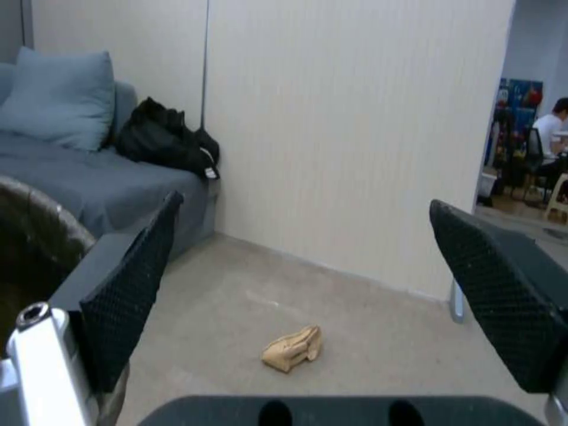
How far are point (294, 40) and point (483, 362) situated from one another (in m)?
1.224

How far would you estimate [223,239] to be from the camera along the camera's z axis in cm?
156.6

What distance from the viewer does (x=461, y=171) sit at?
48.77 inches

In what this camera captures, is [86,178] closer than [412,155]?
Yes

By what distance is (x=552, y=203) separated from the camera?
12.254ft

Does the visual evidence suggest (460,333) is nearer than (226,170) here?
Yes

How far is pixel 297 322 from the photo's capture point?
103.7 cm

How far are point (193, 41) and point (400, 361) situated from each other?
4.731 ft

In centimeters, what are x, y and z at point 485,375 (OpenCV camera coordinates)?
(63.8, 38.8, 93.0)

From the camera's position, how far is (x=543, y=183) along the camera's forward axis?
4.380 metres

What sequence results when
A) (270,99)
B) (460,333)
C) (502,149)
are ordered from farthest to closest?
(502,149) → (270,99) → (460,333)

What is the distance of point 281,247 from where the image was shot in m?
1.520

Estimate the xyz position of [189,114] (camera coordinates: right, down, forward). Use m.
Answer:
(-0.519, -0.401, 1.562)

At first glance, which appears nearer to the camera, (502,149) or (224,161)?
(224,161)

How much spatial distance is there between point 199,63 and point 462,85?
1232mm

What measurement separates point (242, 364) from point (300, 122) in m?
0.890

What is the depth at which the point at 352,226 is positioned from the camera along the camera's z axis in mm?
1401

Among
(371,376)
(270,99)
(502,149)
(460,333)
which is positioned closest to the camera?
(371,376)

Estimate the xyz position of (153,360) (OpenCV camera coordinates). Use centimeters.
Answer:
(-36.0, 29.8, 78.6)

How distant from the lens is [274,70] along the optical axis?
140.2 centimetres

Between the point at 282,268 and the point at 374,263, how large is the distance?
441mm

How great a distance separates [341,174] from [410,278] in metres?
0.487

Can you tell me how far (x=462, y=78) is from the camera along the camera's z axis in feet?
3.909
